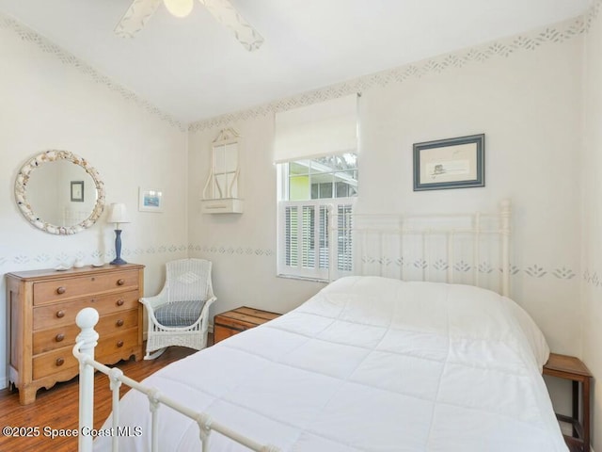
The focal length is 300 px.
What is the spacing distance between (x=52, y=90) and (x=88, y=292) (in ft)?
5.77

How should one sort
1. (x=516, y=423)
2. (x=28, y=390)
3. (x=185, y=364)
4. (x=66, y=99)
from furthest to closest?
1. (x=66, y=99)
2. (x=28, y=390)
3. (x=185, y=364)
4. (x=516, y=423)

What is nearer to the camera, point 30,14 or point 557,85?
point 557,85

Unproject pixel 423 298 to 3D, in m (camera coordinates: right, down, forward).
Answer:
(0.76, 0.45, 1.86)

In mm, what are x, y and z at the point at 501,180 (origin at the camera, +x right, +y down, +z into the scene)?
(1354, -308, 2035)

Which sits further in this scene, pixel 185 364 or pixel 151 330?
pixel 151 330

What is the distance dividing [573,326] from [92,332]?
259 centimetres

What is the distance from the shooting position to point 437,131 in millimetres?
2252

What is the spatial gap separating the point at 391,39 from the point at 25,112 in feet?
9.57

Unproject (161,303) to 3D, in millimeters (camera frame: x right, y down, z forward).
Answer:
(-1467, 815, 3170)

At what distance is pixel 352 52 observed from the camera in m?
2.33

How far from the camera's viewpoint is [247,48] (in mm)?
1864

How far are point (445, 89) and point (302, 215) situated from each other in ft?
5.14

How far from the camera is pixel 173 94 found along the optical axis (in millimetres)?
3221

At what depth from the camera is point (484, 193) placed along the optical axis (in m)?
2.08

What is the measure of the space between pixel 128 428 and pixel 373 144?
2.34 metres

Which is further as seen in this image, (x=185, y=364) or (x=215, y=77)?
(x=215, y=77)

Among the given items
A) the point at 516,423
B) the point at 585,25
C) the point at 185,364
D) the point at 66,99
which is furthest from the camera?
the point at 66,99

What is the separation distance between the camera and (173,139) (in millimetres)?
3633

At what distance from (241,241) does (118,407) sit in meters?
2.30

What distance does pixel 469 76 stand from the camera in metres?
2.14

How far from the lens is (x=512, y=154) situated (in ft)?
6.57

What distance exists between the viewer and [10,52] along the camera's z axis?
2.36m
